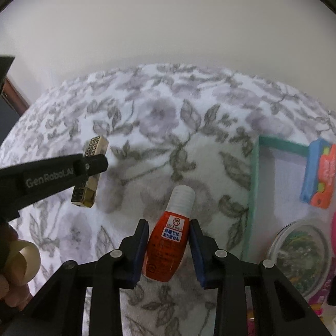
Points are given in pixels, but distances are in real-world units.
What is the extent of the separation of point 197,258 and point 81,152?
21.8 centimetres

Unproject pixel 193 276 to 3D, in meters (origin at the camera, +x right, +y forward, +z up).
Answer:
(0.022, 0.112, -0.093)

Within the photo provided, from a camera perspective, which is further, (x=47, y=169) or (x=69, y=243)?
(x=69, y=243)

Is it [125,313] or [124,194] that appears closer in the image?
[125,313]

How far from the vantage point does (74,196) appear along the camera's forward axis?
135 mm

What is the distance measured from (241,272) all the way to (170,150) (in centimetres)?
14.8

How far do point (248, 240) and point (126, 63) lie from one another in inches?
19.03

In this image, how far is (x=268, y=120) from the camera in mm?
180

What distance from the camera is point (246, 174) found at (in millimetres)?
152

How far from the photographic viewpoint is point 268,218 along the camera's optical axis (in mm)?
122

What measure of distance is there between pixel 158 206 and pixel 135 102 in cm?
17.0

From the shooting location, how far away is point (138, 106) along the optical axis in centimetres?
23.2

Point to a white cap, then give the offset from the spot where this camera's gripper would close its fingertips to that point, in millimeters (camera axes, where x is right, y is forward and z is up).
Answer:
[182, 200], offset (11, -2, 22)

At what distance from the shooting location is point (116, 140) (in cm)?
21.1

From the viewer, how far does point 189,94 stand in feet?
0.778

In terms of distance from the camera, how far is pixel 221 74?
25.8 centimetres

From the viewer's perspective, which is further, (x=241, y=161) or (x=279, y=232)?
(x=241, y=161)

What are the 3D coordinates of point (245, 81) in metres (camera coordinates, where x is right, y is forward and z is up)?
(0.142, 0.237, 0.163)

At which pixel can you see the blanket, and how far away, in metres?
(163, 116), 0.217 metres

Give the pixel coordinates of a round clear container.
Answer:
(300, 255)

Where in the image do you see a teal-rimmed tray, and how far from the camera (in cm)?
(253, 181), 12.6 cm
